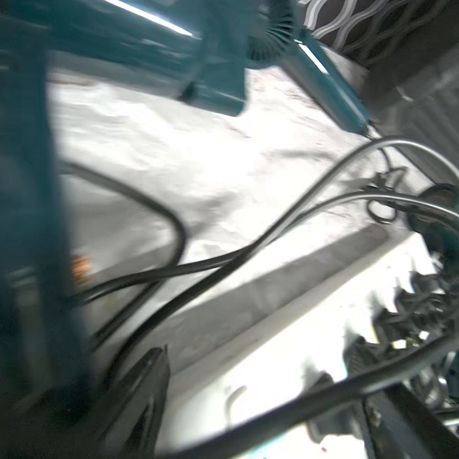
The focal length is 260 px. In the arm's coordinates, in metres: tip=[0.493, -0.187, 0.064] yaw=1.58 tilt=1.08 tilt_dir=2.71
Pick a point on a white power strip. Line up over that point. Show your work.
White power strip: pixel (256, 371)
Spot straight below the gripper: (198, 359)
Error right in the image ~ 0.027 m
Error up in the image ~ -0.006 m
Image right, in the arm's axes = (cos(yaw), sin(yaw)) = (cos(1.58), sin(1.58)) = (-0.009, 1.000)
Image up, in the arm's axes = (-sin(yaw), cos(yaw)) = (-1.000, -0.009)
Move = error right * image right + error up * image up = 0.027 * (-0.009, 1.000) + (-0.006) * (-1.000, -0.009) = (0.006, 0.027) m
Goal = tip + move = (0.493, -0.187) + (0.006, 0.027) = (0.499, -0.160) m
Length of the move = sqrt(0.006**2 + 0.027**2) = 0.028 m
Already lined up (within 0.02 m)? 0.028 >= 0.02, so no
